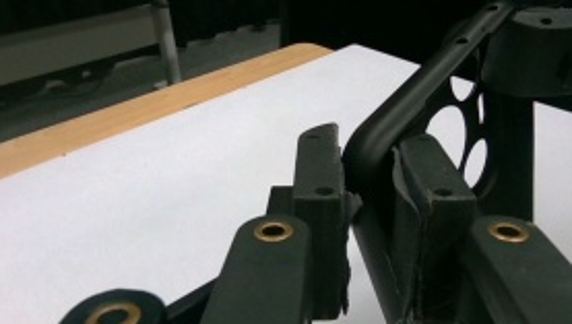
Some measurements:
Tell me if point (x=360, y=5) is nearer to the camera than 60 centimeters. No
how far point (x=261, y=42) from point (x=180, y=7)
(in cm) 44.8 centimeters
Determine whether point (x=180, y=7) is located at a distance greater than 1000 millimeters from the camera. Yes
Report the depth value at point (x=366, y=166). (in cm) 10.2 centimeters
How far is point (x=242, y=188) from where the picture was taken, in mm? 363 millimeters
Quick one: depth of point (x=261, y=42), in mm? 2486 millimeters
